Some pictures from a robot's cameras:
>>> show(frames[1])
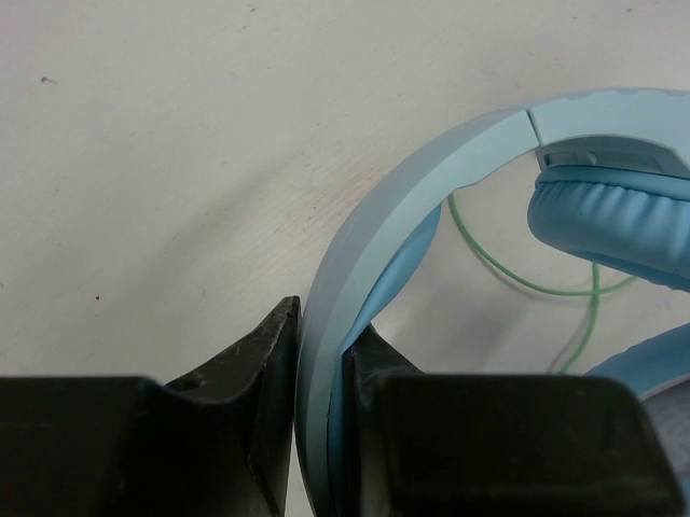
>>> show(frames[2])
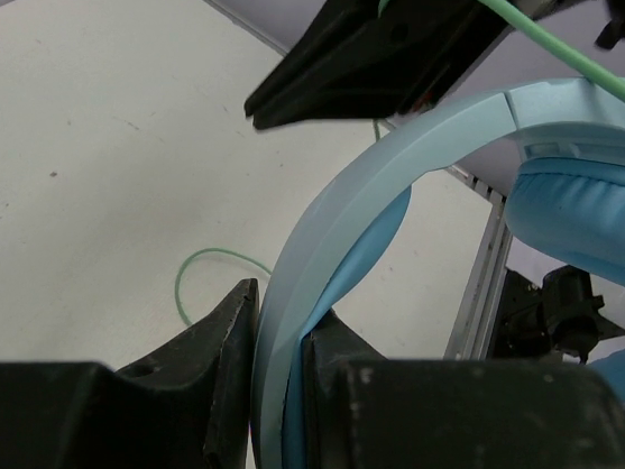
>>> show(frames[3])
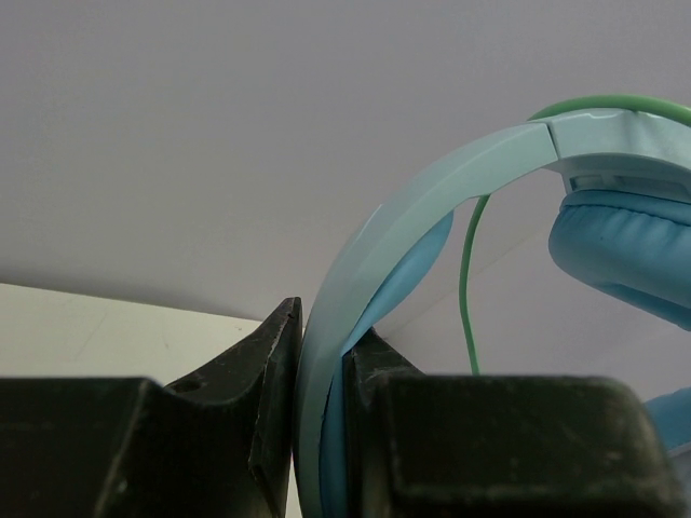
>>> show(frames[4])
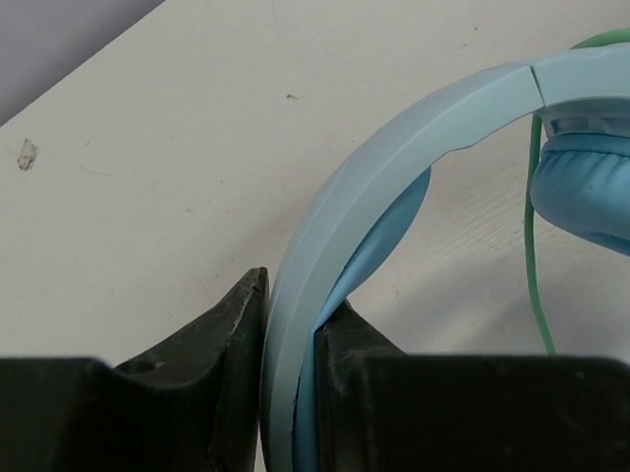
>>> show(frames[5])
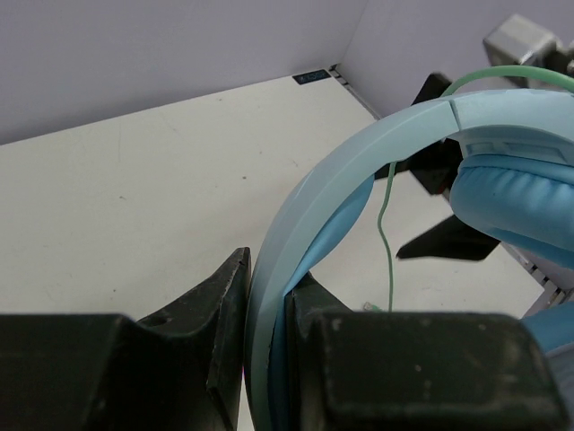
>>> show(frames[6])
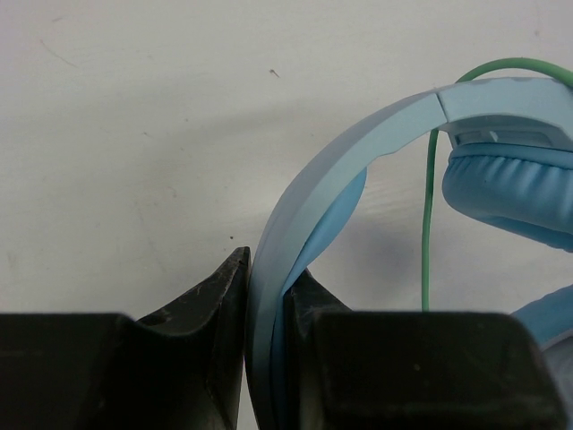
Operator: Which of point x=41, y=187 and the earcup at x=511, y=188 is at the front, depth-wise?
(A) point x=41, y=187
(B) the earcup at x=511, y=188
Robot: B
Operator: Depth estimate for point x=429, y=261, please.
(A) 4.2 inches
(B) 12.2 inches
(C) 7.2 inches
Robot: B
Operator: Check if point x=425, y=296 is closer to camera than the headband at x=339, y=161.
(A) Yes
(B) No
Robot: B
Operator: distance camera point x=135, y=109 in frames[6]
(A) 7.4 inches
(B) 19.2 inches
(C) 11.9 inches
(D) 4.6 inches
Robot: C
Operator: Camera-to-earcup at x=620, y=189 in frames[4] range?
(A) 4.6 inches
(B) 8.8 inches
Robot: A
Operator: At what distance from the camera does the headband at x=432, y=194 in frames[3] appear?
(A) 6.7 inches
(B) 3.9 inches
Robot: B
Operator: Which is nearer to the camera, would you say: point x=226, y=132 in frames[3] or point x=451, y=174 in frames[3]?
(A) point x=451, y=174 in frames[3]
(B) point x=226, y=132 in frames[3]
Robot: A
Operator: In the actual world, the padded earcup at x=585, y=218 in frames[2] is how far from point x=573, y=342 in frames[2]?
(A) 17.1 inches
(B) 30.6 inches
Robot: A
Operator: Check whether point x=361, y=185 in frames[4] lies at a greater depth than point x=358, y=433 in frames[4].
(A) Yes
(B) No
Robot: A
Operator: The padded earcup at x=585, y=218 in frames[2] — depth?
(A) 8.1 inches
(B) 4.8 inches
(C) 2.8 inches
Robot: B
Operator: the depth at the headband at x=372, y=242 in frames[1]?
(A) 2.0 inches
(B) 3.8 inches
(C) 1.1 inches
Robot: B
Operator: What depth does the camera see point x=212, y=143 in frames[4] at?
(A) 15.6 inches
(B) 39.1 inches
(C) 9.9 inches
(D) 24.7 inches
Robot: A
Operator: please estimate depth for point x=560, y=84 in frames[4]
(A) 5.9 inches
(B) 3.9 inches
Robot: B
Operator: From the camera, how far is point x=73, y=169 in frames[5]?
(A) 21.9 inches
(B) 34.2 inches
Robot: A
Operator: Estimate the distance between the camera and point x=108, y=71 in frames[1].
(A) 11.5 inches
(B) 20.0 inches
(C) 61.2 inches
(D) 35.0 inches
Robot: A
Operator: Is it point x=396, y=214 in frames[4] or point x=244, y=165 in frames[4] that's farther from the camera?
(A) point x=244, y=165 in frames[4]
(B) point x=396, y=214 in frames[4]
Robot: A
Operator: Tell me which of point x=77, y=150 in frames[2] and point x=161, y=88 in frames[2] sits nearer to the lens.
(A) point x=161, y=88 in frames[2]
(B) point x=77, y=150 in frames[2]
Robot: B
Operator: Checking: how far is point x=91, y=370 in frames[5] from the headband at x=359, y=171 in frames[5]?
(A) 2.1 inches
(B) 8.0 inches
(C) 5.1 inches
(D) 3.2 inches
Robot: D
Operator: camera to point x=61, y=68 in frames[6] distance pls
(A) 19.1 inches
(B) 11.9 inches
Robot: B
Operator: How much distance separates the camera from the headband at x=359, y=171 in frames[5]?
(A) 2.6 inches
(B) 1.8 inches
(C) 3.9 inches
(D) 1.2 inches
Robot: C
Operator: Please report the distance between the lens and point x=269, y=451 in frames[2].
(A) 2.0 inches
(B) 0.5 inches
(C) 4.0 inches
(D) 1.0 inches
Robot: C
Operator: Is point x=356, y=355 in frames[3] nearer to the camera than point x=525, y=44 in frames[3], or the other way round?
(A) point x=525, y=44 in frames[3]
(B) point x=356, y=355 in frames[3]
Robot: B
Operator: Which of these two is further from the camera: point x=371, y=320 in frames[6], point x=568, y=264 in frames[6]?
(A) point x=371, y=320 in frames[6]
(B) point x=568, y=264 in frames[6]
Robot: B
